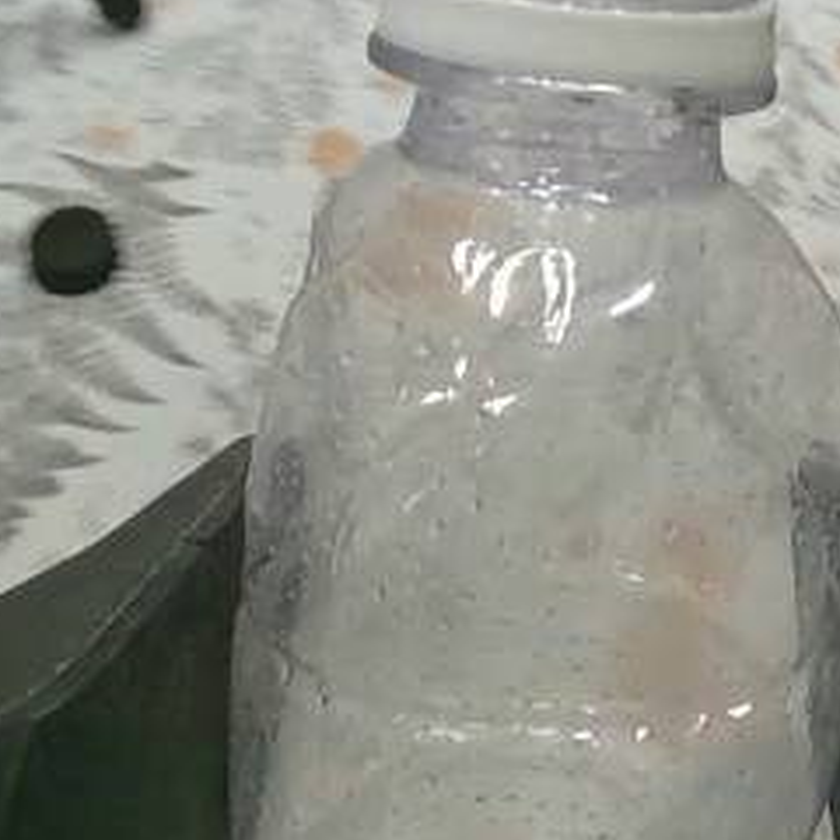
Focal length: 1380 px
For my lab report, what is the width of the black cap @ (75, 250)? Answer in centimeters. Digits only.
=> 2.8
